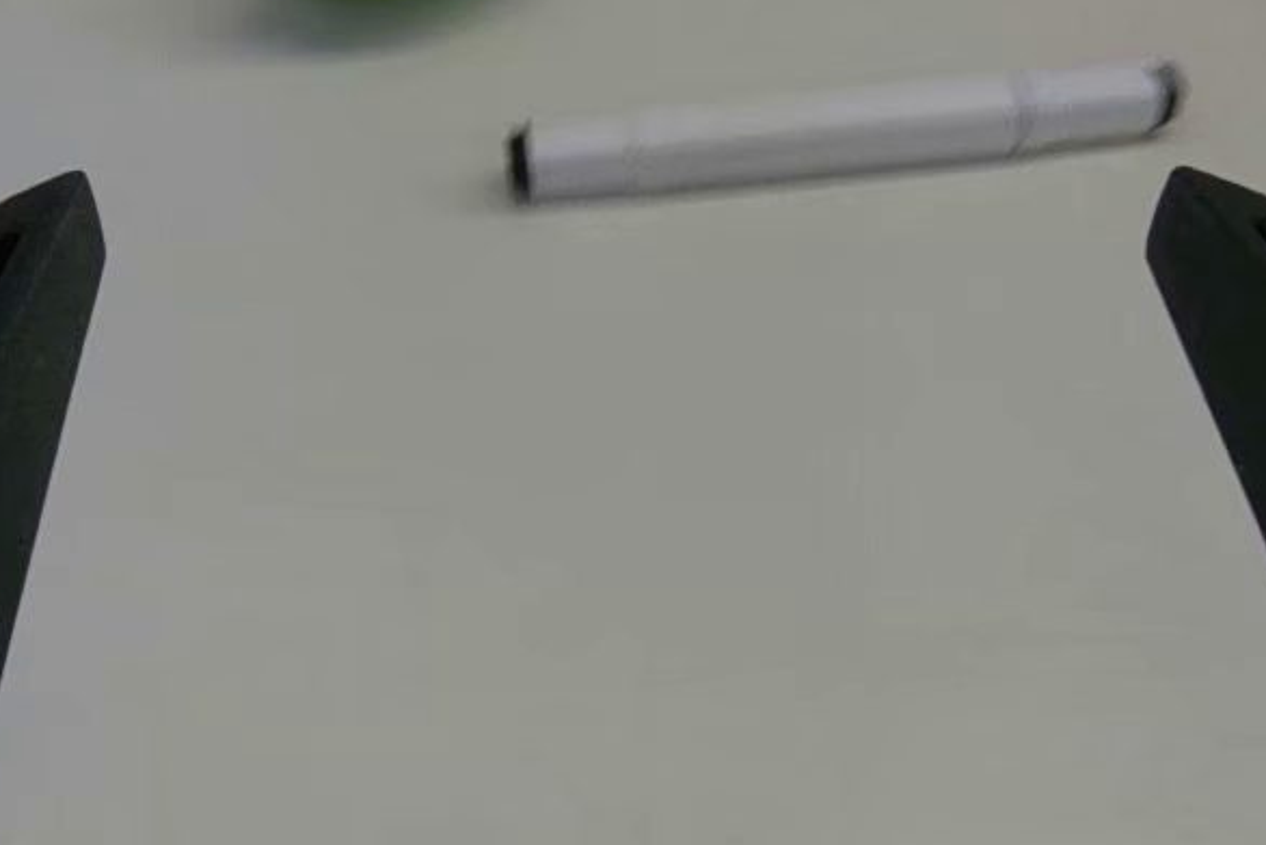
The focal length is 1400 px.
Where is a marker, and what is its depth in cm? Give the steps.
Position in the image: (975, 115)
Edges: (507, 167), (1180, 98)
Size in the image = sqrt((1180 - 507)^2 + (167 - 98)^2) = 677 px
True size ≈ 15.3 cm
Depth = focal length * true size / size in the image = 1400 * 15.3 / 677 = 31.6 cm
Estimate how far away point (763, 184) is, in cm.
31.9
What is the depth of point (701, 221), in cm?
31.2
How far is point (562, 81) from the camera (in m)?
0.347
